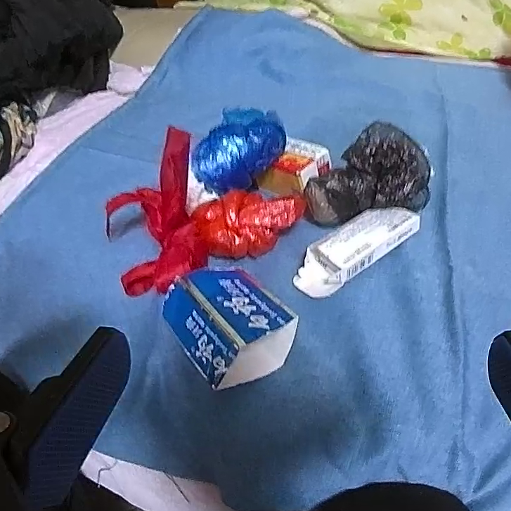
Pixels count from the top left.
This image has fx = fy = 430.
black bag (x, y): (x=377, y=176)
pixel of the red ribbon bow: (x=166, y=228)
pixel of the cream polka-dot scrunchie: Not visible.
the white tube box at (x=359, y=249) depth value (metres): 0.347
